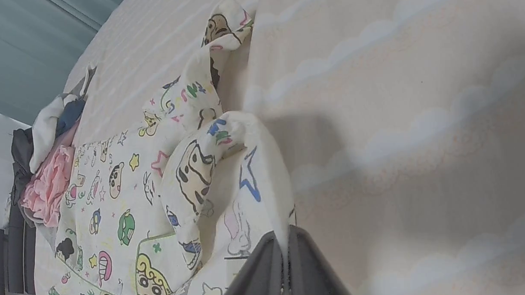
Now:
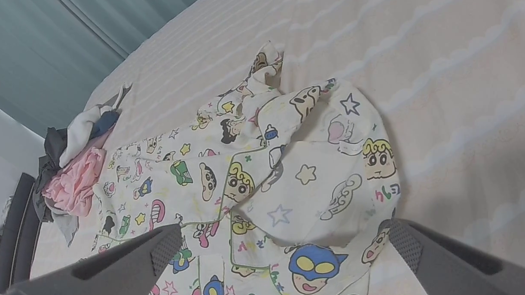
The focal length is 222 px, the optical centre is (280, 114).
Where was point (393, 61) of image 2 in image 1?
[455, 28]
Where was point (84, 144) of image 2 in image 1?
[51, 144]
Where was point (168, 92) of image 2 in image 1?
[124, 75]
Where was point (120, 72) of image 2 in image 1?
[91, 49]
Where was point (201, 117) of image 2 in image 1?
[148, 118]
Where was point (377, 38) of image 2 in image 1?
out of view
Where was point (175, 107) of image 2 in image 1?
[128, 97]
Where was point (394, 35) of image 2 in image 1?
out of view
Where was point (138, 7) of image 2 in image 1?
out of view
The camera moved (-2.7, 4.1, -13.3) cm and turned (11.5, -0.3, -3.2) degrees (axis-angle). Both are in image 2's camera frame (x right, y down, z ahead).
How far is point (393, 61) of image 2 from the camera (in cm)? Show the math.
Same point in image 1: (455, 28)
Lens distortion: too large to triangulate
Depth by eye ≈ 25.2 cm
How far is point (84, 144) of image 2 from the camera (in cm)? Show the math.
Same point in image 1: (51, 144)
Lens distortion: too large to triangulate
Depth by eye ≈ 56.3 cm
